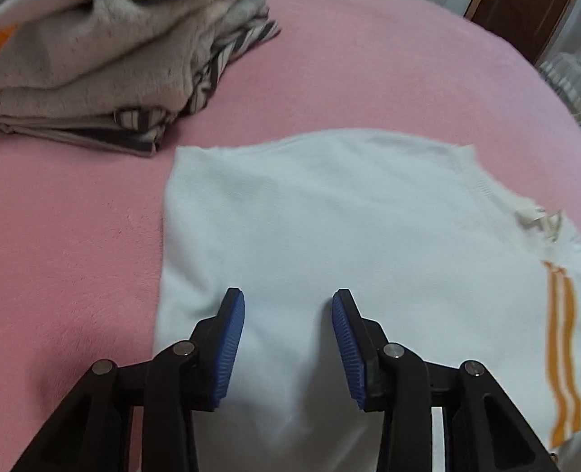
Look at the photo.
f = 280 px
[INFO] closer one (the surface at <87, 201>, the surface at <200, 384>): surface at <200, 384>
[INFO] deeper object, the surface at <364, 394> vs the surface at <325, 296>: surface at <325, 296>
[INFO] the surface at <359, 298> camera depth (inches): 4.8
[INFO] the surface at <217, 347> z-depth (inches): 3.1
